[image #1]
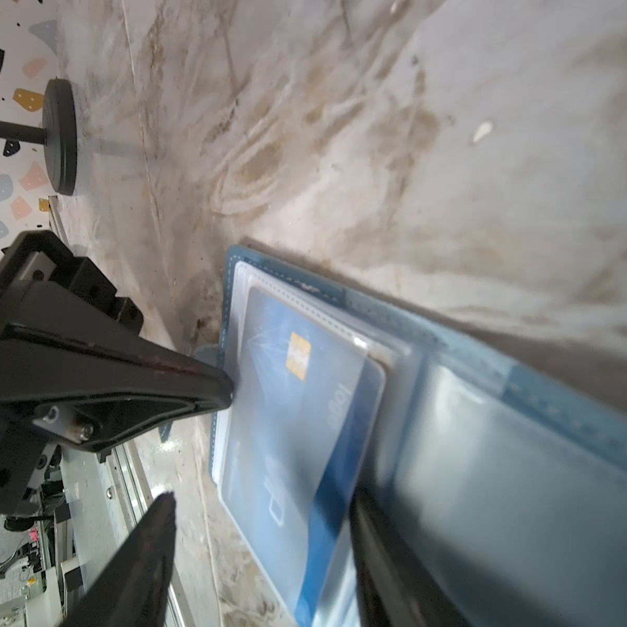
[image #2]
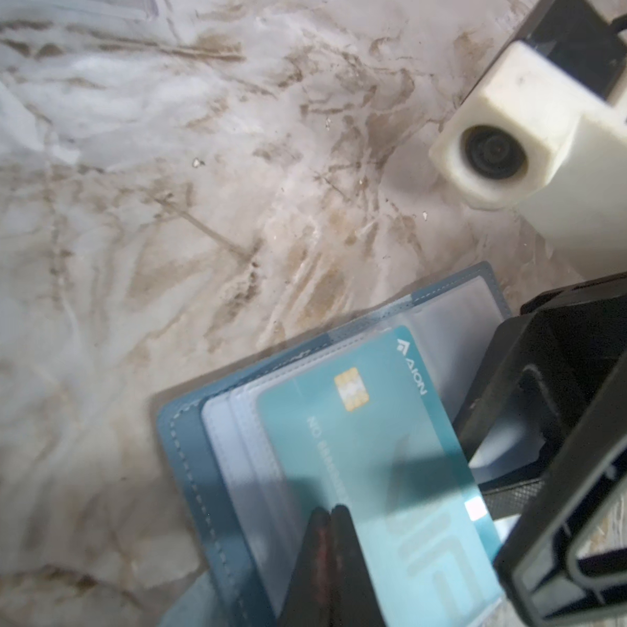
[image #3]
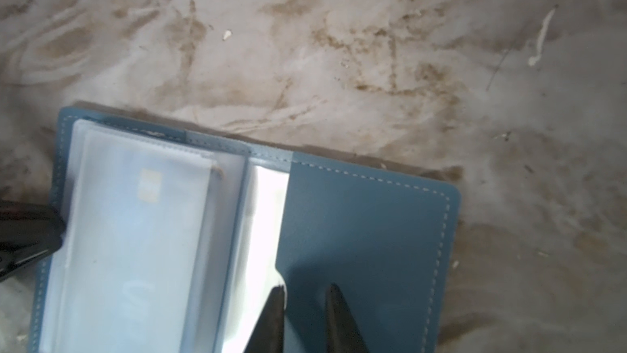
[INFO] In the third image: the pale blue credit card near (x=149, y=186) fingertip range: 3 in
